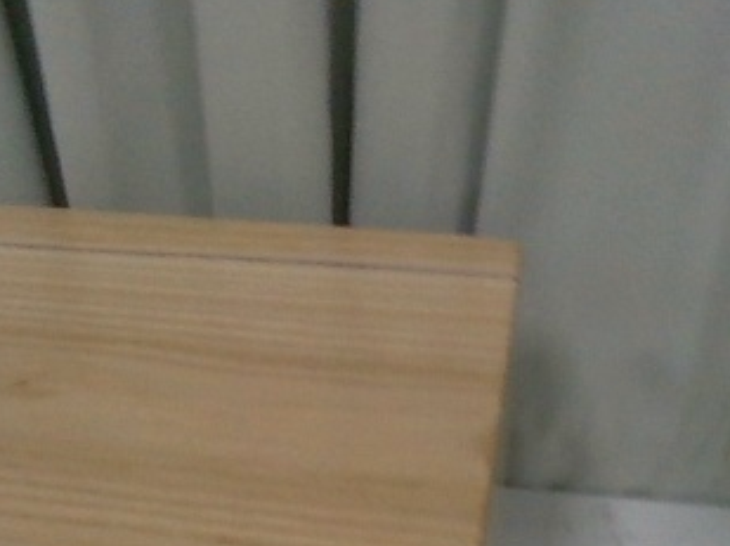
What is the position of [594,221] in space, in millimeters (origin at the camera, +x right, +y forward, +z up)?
(124, 514, 27)

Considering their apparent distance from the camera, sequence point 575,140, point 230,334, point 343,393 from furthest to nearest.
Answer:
point 575,140 → point 230,334 → point 343,393

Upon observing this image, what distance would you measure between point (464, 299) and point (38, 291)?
0.636ft

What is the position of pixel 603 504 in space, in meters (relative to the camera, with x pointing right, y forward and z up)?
(0.160, 0.614, -0.155)

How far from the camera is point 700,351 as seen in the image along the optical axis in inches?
21.34

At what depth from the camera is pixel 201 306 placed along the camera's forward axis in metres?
0.419

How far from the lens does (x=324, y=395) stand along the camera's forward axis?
344 millimetres

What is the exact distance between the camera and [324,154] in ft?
1.677

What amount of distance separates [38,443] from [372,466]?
0.376 feet

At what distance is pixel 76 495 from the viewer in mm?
290

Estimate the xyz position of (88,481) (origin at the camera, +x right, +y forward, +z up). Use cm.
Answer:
(-8.9, 29.8, -6.7)

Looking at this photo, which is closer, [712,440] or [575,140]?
[575,140]

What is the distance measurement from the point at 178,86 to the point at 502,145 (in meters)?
0.176

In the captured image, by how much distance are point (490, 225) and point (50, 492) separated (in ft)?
0.977

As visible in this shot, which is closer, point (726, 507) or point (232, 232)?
point (232, 232)

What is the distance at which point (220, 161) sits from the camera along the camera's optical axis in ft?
1.719

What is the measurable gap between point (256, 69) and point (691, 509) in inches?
15.37

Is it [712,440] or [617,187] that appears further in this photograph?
[712,440]

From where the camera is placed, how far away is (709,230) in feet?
1.653

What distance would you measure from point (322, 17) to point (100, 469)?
0.266 m

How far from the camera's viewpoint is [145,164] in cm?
54.8

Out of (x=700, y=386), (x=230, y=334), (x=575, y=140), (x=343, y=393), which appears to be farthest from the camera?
(x=700, y=386)

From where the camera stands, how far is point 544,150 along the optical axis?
49.8 centimetres
